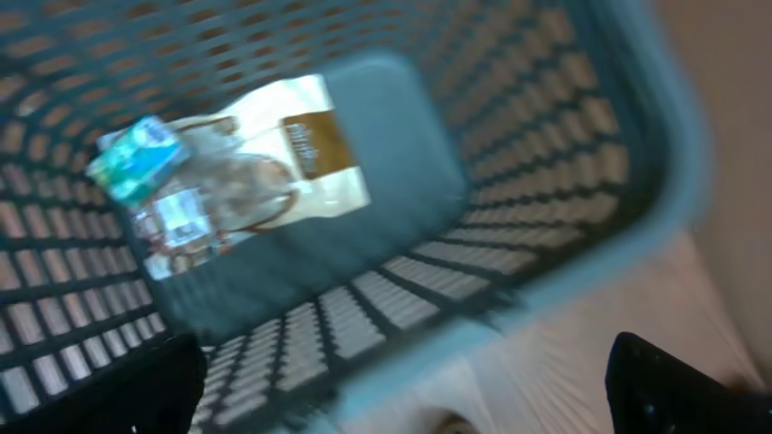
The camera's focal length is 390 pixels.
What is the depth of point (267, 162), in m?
0.397
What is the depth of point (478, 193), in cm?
44.6
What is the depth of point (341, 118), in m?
0.449
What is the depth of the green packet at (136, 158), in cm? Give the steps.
Actual size: about 7.8 cm
Edge pixels: (107, 191), (166, 128)
Size in the image = sqrt((166 - 107)^2 + (191 - 128)^2) = 86 px
Depth = focal length * actual size / size in the image = 390 * 7.8 / 86 = 35.4 cm
